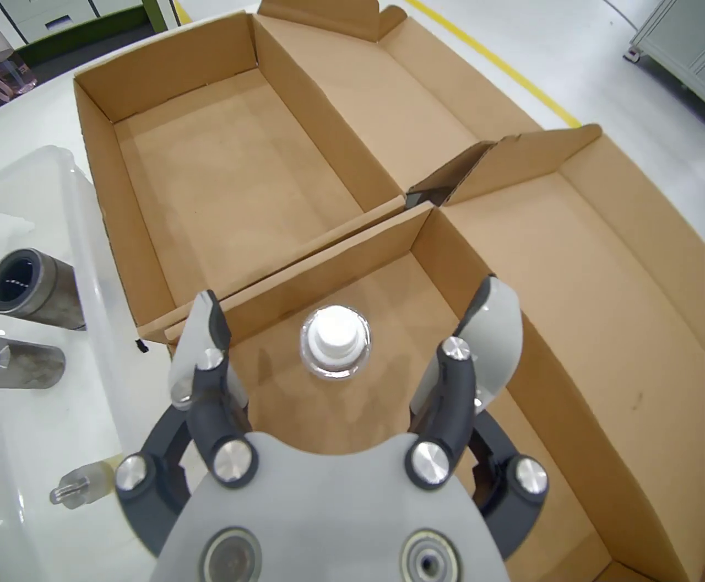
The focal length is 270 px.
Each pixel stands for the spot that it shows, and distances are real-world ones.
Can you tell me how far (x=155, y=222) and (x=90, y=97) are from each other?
175 millimetres

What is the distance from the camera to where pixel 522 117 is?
0.964 ft

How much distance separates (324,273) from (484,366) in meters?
0.13

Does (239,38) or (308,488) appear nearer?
(308,488)

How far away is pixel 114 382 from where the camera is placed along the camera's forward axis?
12.4 cm

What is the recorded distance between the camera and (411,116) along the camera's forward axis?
10.81 inches

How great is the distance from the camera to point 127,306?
0.16 metres

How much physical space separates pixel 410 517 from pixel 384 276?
202 mm

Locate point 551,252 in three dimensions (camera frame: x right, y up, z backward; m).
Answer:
(0.165, 0.020, -0.206)

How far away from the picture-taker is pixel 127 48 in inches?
10.15

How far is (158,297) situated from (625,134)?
1.85 m

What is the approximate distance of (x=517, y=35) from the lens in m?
1.35

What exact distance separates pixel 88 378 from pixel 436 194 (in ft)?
1.07

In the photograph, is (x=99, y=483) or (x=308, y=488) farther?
(x=99, y=483)

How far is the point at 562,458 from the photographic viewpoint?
18.6 centimetres

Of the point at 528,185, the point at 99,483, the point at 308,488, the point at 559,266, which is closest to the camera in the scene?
the point at 308,488

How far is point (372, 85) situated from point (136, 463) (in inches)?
13.53

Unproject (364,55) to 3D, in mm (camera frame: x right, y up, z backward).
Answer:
(22, 286, -328)

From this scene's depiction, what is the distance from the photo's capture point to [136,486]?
62 millimetres

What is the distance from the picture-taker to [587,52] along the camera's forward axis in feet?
4.40

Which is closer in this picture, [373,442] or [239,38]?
[373,442]

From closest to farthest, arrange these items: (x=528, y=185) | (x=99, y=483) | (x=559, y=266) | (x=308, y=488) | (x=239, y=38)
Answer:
(x=308, y=488) → (x=99, y=483) → (x=559, y=266) → (x=528, y=185) → (x=239, y=38)

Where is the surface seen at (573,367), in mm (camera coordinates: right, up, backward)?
(145, -58, -160)
